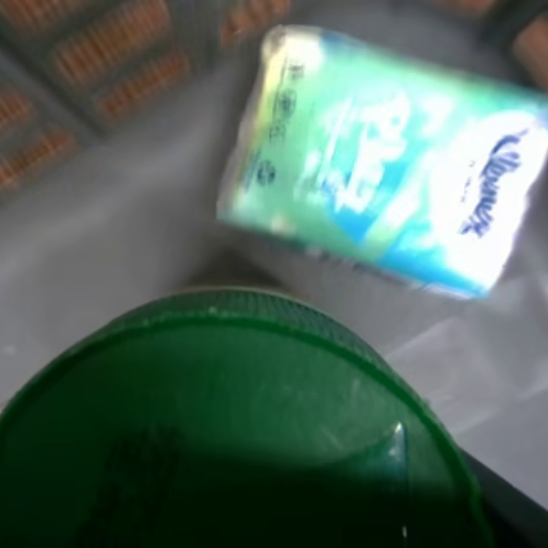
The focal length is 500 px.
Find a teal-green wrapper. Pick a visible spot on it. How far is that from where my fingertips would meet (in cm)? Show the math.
Where the fingertips would meet: pixel (218, 450), depth ≈ 9.5 cm
Teal-green wrapper: pixel (388, 160), depth ≈ 11.9 cm
Ahead = object depth - fingertip depth = 11.9 - 9.5 = 2.4 cm
Right of the fingertips ≈ 4.1 cm
Down from the fingertips ≈ -6.2 cm
Total distance = √(ahead² + right² + down²) = √(2.4² + 4.1² + (-6.2)²) = 7.8 cm
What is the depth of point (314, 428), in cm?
5.8
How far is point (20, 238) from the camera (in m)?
0.15
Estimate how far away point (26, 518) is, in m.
0.06
